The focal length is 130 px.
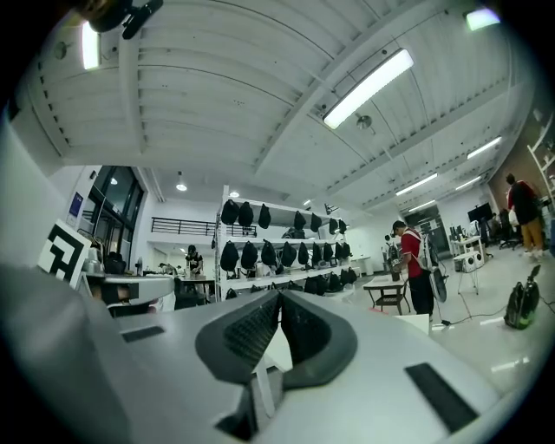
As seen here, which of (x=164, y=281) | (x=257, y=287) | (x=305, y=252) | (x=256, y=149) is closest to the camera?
(x=164, y=281)

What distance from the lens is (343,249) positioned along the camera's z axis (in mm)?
1908

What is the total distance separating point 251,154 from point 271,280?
1.932 metres

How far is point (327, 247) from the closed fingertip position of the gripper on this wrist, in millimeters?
1799

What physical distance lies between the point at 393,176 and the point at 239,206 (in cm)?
381.0

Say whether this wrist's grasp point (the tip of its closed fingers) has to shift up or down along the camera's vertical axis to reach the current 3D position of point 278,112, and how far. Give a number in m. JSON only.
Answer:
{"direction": "up", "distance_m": 1.496}

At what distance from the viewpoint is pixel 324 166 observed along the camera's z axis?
2428 mm

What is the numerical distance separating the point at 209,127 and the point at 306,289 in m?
2.387

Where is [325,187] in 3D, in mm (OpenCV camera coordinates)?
(1155, -978, 3170)

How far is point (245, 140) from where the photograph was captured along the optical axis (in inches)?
67.82

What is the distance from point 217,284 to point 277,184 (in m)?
2.102

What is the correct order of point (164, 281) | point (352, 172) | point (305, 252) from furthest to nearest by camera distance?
point (352, 172), point (305, 252), point (164, 281)

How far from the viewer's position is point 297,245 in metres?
1.651

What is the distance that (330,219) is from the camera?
2.049 meters

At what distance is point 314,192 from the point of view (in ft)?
10.165

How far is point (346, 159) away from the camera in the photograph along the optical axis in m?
2.219

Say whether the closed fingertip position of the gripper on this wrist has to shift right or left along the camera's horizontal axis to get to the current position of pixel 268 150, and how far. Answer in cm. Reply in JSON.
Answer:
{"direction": "left", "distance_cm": 17.0}

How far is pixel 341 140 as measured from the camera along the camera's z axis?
179.6cm

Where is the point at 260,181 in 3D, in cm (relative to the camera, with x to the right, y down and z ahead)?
(-38.4, -86.3, 245.2)

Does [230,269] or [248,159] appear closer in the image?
[230,269]

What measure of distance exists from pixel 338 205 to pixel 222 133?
131.20 inches

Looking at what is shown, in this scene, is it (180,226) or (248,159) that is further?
(180,226)

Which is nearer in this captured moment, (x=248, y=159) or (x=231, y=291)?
(x=231, y=291)

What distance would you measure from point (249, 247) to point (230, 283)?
0.357 meters

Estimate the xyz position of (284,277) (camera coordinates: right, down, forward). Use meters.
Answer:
(0.038, 0.544, 1.315)

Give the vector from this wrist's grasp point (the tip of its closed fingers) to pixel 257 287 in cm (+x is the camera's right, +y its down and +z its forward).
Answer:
(-20.5, 50.7, 101.2)

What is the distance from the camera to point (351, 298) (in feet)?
6.263
